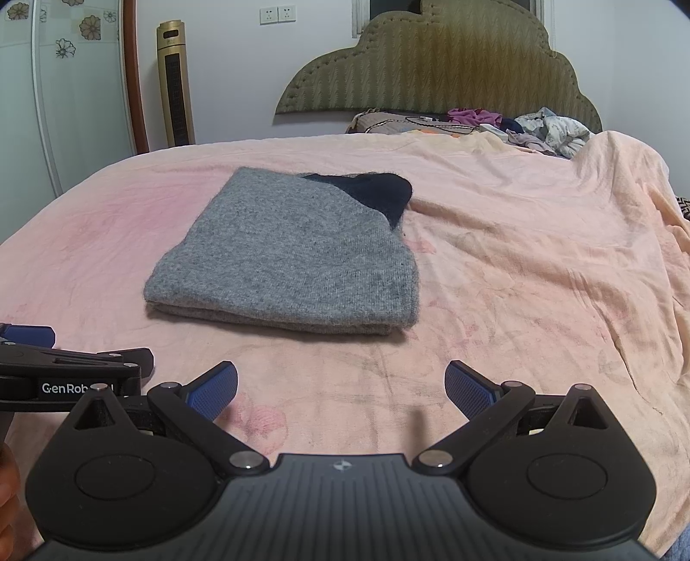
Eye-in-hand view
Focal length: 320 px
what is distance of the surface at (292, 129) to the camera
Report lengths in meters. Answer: 1.501 meters.
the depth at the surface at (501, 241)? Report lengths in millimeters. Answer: 296 millimeters.
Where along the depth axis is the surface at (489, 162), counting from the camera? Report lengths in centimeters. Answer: 54.8 centimeters.
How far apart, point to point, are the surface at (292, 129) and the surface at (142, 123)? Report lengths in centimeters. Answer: 86.8 centimeters.
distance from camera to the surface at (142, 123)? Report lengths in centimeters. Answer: 132.4 centimeters.
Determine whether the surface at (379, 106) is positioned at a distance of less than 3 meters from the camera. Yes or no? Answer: Yes.
